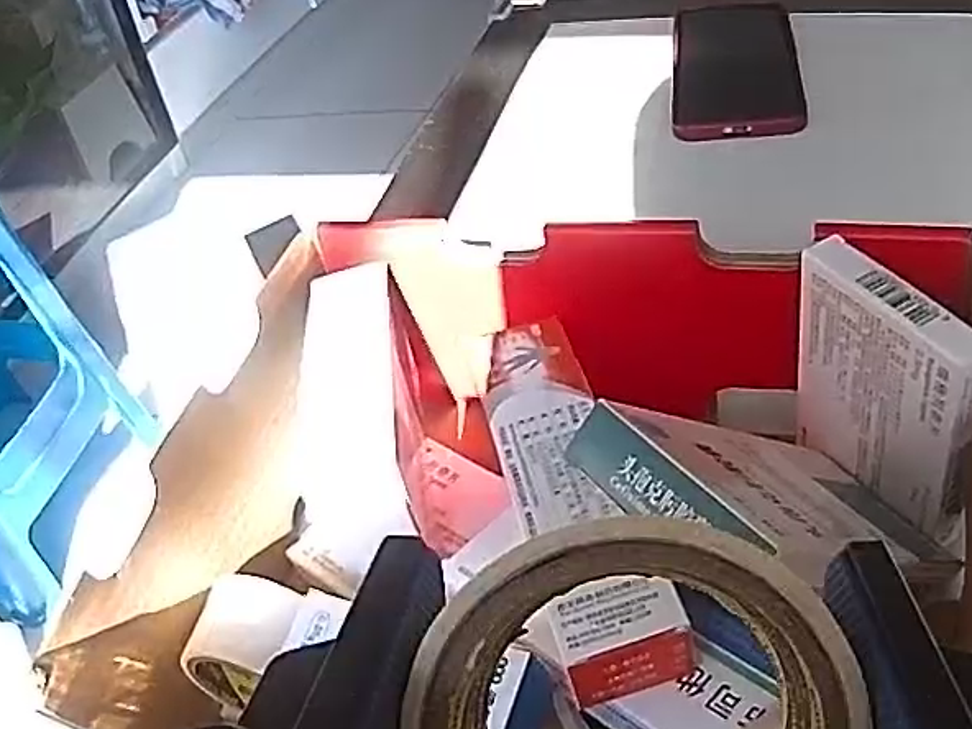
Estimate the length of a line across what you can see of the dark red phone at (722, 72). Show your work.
Real size ≈ 7.8 cm
Edge pixels: (672, 75), (800, 68)
Size in the image = sqrt((800 - 672)^2 + (75 - 68)^2) = 128 px
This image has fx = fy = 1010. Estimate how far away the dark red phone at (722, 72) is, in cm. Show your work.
Depth = focal length * real size / size in the image = 1010 * 7.8 / 128 = 61.5 cm
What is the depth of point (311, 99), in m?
1.91
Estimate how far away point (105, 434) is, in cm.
114.2
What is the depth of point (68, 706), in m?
0.23
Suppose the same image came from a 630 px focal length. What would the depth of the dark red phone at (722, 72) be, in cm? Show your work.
Depth = focal length * real size / size in the image = 630 * 7.8 / 128 = 38.4 cm
